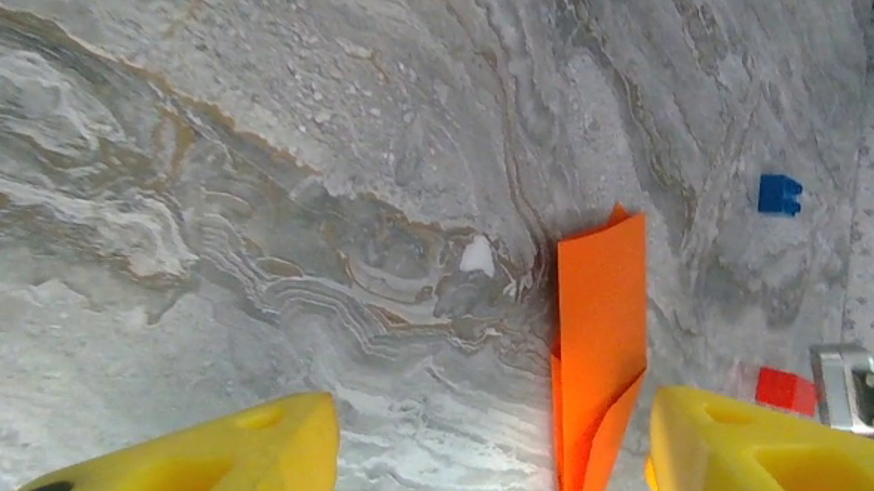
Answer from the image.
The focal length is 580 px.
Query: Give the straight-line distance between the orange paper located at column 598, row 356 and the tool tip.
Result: The distance from the fingertips to the orange paper located at column 598, row 356 is 24.3 cm.
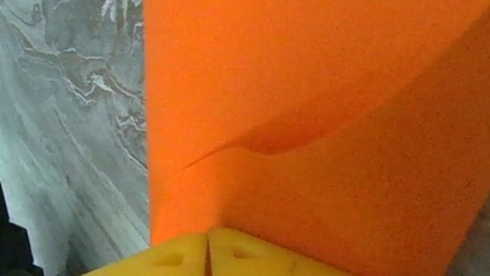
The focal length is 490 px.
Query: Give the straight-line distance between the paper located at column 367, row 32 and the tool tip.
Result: The distance from the fingertips to the paper located at column 367, row 32 is 5.4 cm.
